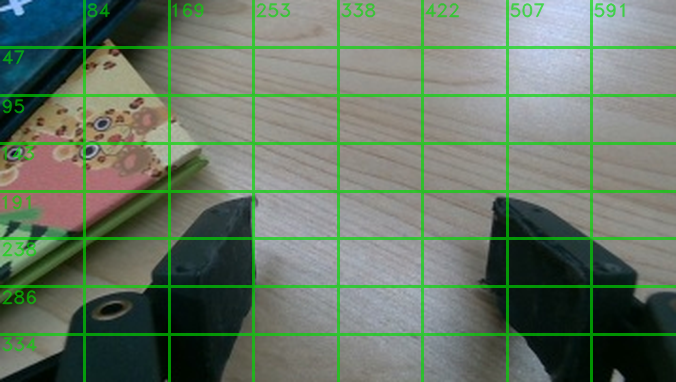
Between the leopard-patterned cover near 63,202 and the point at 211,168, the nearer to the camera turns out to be the leopard-patterned cover near 63,202.
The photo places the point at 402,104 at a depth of 135 mm.
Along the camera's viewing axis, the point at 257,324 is 103 mm out.
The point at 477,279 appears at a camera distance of 105 mm.
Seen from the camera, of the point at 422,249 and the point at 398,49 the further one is the point at 398,49.
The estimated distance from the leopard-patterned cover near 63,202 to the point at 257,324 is 57 mm.
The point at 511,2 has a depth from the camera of 155 mm.
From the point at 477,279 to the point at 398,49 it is 85 mm.
